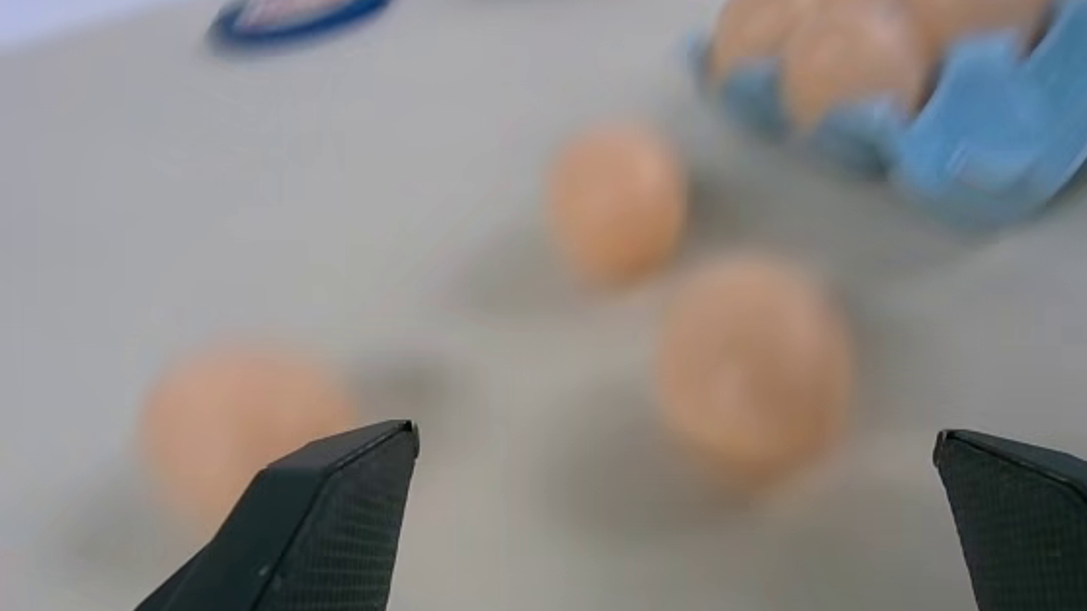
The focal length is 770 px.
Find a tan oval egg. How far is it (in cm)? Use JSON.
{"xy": [617, 184], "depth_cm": 20.5}
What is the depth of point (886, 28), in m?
0.214
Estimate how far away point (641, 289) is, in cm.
21.0
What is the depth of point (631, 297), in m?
0.208
